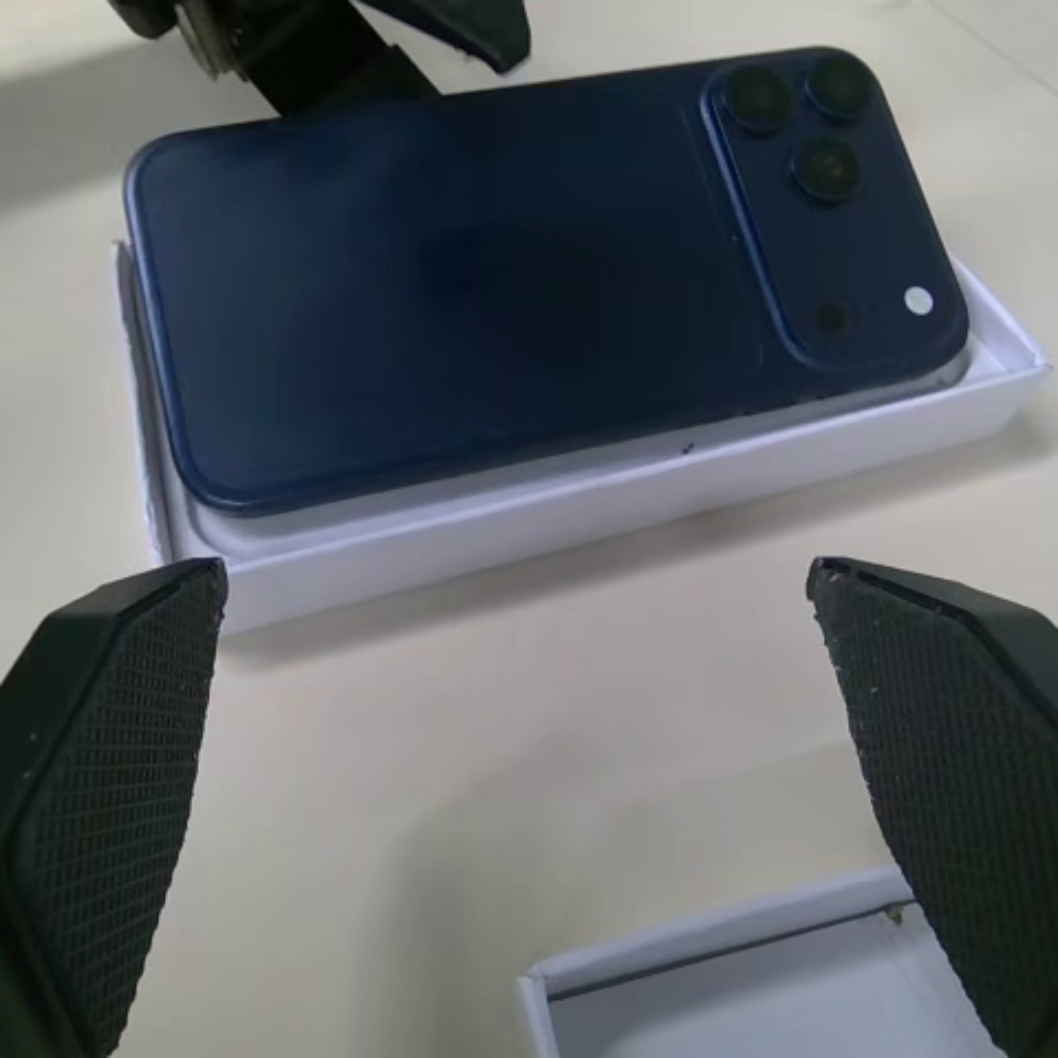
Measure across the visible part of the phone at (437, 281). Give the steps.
Real span ≈ 16.1 cm
Opposite edges: (147, 338), (920, 188)
Apparent span = √((920 - 147)² + (338 - 188)²) = 787 px
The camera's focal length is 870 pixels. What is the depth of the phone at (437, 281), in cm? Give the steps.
Depth = focal length × real span / apparent span = 870 × 16.1 / 787 = 17.8 cm
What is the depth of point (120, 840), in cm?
7.0
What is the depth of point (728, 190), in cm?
17.9
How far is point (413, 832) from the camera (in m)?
0.135
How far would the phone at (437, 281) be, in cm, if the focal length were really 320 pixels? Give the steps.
Depth = focal length × real span / apparent span = 320 × 16.1 / 787 = 6.5 cm
